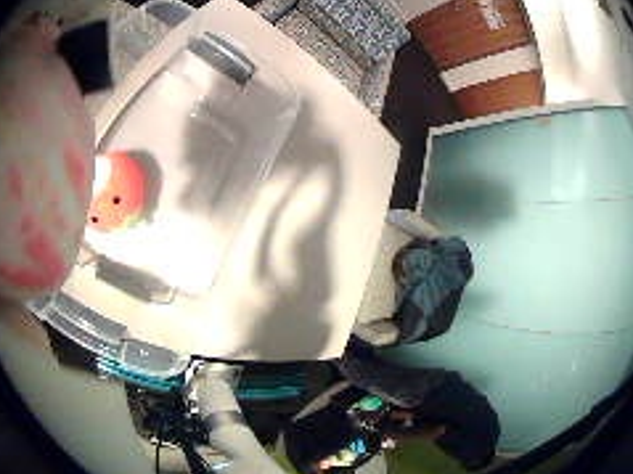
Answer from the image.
(1) What distance separates the surface at <472, 78> from the surface at <340, 345>? No need to be exact. Write numbers in words.
Solution: two hundred inches
(2) What distance separates the surface at <237, 96> from the surface at <459, 282>? No need to be exact. Write numbers in words.
Solution: sixty-three inches
(3) What distance separates the surface at <356, 64> from the surface at <154, 109>? No need to be exact. Write numbers in words.
Solution: fifty-one inches
(4) What distance is the surface at <154, 109> from the camera at? No need to be exact. Write numbers in words.
Solution: ten inches
(5) Find the distance between the surface at <340, 345> and the camera. No need to be exact. Write numbers in words.
Solution: twenty-five inches
(6) The surface at <237, 123> or the surface at <237, 96>, which one's closer?
Solution: the surface at <237, 96>
